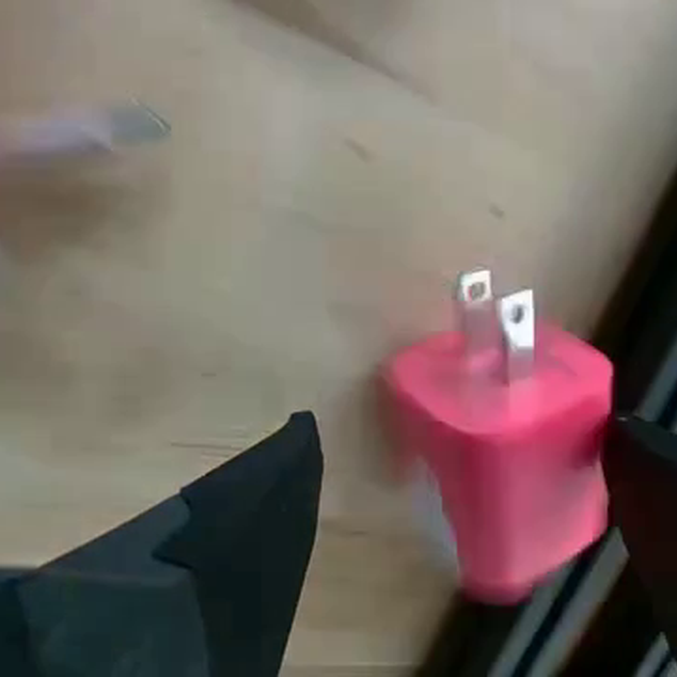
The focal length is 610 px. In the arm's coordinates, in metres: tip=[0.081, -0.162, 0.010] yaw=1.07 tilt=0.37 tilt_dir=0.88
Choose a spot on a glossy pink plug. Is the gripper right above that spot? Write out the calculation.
Glossy pink plug: at (510, 452)
Spot straight below the gripper: (472, 443)
Offset right in the image ≈ 0.001 m
Offset up in the image ≈ 0.004 m
Image right, in the arm's axes = (cos(yaw), sin(yaw)) = (cos(1.07), sin(1.07)) = (0.480, 0.877)
Image up, in the arm's axes = (-sin(yaw), cos(yaw)) = (-0.877, 0.480)
Move = offset right × image right + offset up × image up = 0.001 × (0.480, 0.877) + 0.004 × (-0.877, 0.480) = (-0.003, 0.003) m
Goal = tip + move = (0.081, -0.162) + (-0.003, 0.003) = (0.078, -0.159) m
Length of the move = √((-0.003)² + 0.003²) = 0.004 m
Lined up (within 0.02 m)? 0.004 < 0.02, so yes
